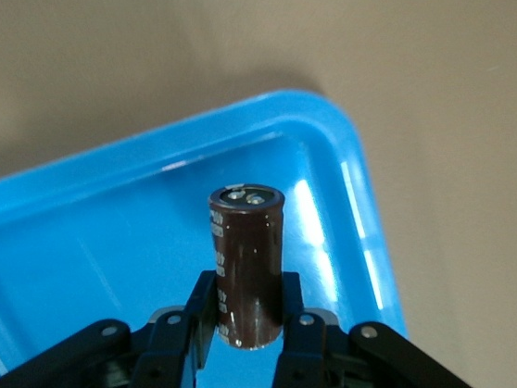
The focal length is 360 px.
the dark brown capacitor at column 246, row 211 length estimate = 6.5 cm.
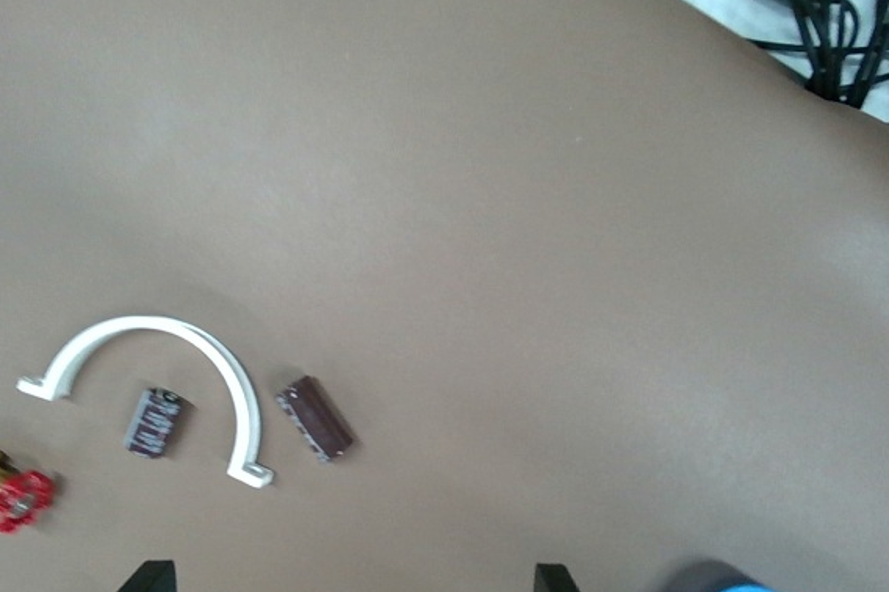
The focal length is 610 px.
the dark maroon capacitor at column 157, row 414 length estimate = 5.2 cm.
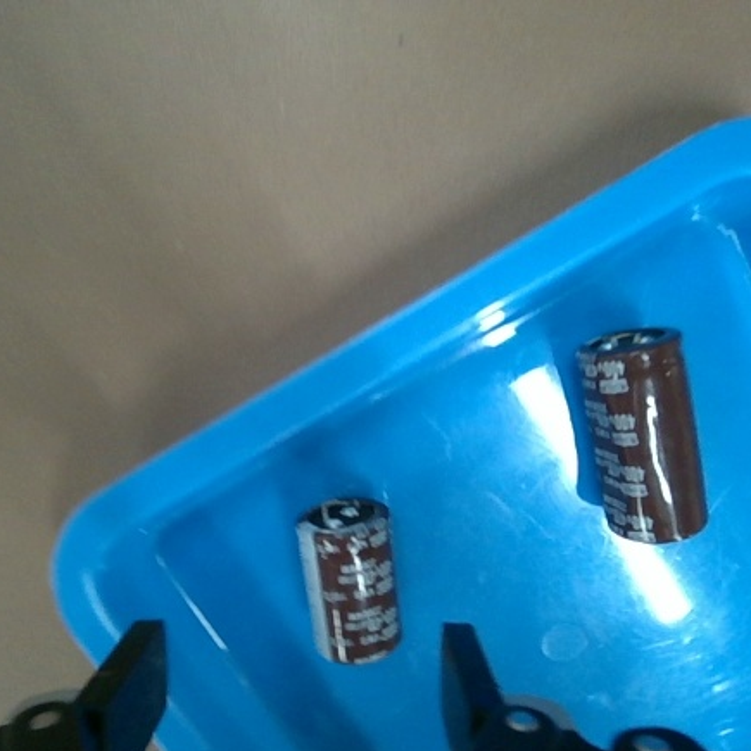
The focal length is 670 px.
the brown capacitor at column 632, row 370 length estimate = 6.4 cm.
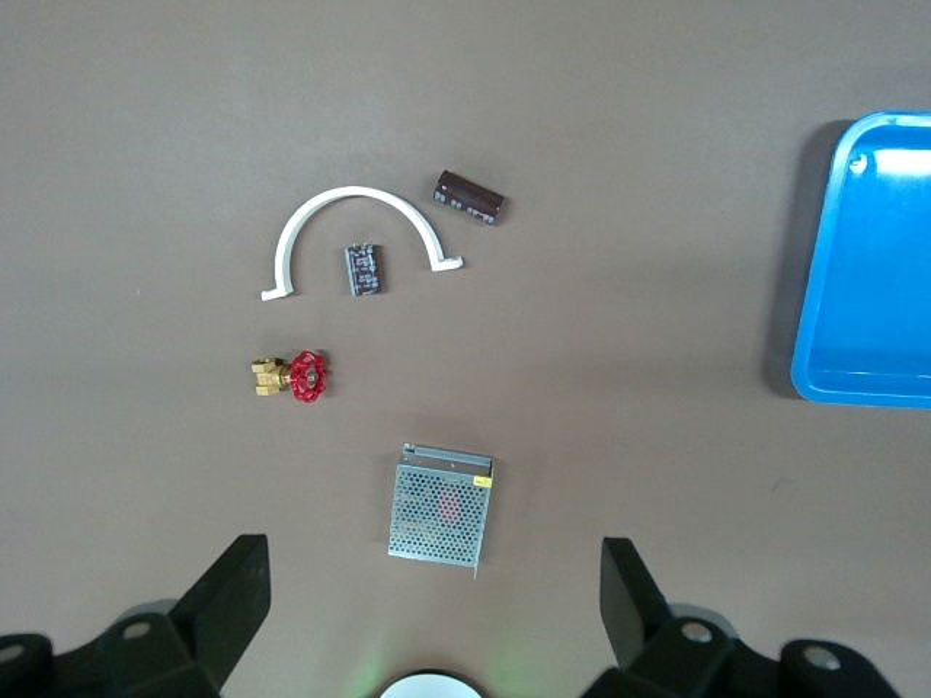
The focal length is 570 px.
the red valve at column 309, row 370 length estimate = 5.0 cm.
